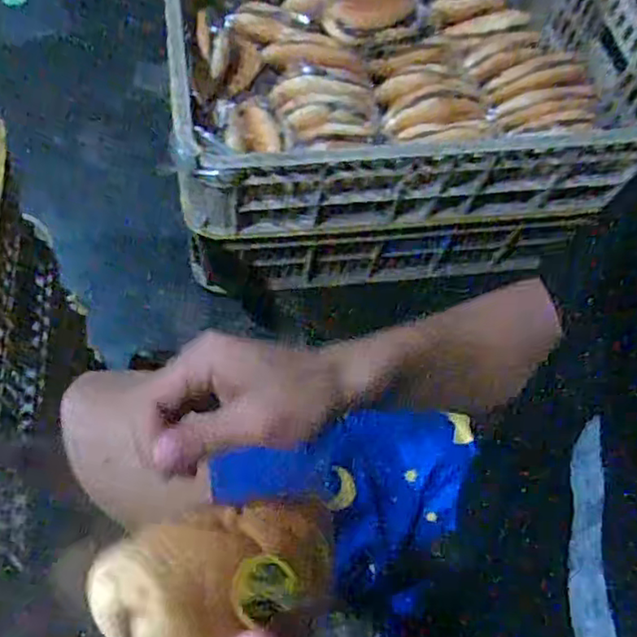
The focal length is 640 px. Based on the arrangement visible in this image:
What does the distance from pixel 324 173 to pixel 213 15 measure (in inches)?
11.66

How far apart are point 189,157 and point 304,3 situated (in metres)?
0.380

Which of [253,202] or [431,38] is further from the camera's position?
[431,38]

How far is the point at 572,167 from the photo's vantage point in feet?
2.676

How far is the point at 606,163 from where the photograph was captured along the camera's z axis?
32.34 inches

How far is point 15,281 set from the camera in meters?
0.531

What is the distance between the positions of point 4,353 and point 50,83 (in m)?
0.631

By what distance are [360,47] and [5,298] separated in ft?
1.990

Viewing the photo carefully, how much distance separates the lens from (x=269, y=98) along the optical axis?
0.855 meters

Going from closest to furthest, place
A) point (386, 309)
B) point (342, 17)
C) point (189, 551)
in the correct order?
1. point (189, 551)
2. point (342, 17)
3. point (386, 309)

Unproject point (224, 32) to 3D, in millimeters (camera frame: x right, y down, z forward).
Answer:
(-125, -372, 848)

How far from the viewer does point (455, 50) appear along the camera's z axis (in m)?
0.940

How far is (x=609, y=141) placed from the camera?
0.780m

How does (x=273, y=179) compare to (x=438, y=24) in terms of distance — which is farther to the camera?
(x=438, y=24)

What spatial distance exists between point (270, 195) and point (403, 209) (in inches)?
7.10

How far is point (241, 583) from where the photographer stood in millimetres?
264

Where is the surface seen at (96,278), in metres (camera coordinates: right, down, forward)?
(-0.335, -0.060, 0.941)

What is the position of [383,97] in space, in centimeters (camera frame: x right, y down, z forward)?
(8.4, -29.3, 87.6)

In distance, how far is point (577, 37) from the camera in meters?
0.981

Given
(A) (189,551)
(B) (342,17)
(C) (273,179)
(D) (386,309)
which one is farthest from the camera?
(D) (386,309)

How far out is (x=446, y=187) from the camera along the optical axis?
80.5 cm

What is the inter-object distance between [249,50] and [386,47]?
0.186m
